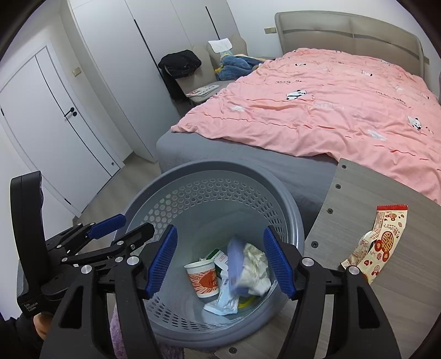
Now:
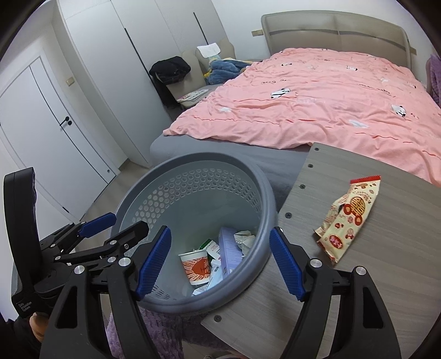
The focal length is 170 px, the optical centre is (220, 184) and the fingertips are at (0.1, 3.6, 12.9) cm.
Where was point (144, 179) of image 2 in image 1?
[153, 184]
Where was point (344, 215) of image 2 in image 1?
[374, 252]
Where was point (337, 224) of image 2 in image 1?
[366, 262]
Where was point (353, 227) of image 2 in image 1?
[380, 263]
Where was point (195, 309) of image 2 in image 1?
[209, 344]
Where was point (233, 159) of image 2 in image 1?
[252, 171]
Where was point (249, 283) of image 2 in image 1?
[269, 317]
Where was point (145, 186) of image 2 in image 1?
[154, 192]
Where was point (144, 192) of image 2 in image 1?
[154, 197]
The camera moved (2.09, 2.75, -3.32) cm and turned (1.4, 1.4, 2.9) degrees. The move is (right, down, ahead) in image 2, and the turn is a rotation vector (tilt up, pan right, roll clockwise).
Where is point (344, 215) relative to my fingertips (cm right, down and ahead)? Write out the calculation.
Same point in image 1: (374, 252)
Lens distortion: too large to triangulate
Estimated depth: about 13.4 cm
Right of the camera: about 12.3 cm
Down from the camera: about 3.1 cm
Offset = (right, down, depth) - fingertips = (12.3, 3.1, 13.4) - (0.1, 3.6, 12.9) = (12.2, -0.5, 0.5) cm
Is that point where the fingertips would close? no
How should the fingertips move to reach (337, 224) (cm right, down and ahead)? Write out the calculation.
Same point in image 1: (366, 262)
Lens distortion: too large to triangulate
Estimated depth: about 13.5 cm
Right of the camera: about 11.5 cm
Down from the camera: about 3.9 cm
Offset = (right, down, depth) - fingertips = (11.5, 3.9, 13.5) - (0.1, 3.6, 12.9) = (11.4, 0.3, 0.6) cm
Is that point where the fingertips would close? no
